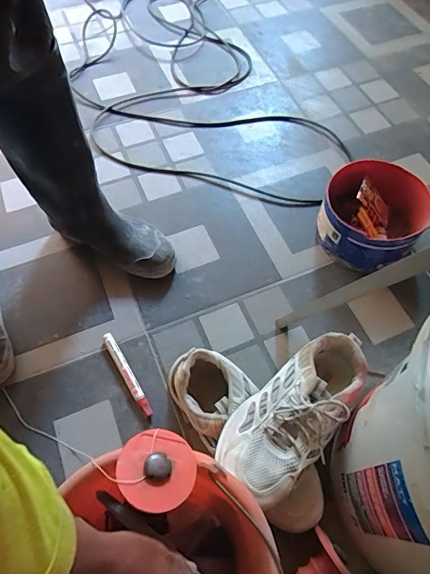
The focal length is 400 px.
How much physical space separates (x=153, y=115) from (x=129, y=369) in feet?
2.000

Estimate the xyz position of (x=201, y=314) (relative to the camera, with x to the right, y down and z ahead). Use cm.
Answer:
(-2.3, 4.7, 68.1)

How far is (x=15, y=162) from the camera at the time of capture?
0.592 metres

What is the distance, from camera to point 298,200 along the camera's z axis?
2.602 feet

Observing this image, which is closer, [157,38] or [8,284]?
[8,284]

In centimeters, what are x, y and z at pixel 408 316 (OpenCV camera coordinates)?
(32.7, 5.0, 66.8)

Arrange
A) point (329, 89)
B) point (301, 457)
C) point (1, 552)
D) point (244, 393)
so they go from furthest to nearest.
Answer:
point (329, 89), point (244, 393), point (301, 457), point (1, 552)

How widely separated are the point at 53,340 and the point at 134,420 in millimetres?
193

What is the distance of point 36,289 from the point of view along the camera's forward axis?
2.341ft

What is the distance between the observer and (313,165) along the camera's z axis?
2.839 ft

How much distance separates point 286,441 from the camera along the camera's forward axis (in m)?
0.474

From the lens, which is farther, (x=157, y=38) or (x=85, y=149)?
(x=157, y=38)

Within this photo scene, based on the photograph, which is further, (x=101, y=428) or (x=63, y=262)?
(x=63, y=262)

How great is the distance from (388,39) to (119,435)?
4.228 feet

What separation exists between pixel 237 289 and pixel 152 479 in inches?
14.97

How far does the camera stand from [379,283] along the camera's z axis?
0.387 metres

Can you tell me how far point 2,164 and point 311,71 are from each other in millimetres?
774

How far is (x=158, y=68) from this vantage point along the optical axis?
104.5cm

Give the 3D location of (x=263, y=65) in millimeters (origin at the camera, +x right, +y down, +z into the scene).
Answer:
(126, -577, 1052)

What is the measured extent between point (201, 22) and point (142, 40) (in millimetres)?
185

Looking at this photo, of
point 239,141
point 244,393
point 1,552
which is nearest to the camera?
point 1,552

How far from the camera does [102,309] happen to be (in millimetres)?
685

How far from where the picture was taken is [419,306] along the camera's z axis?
688 millimetres
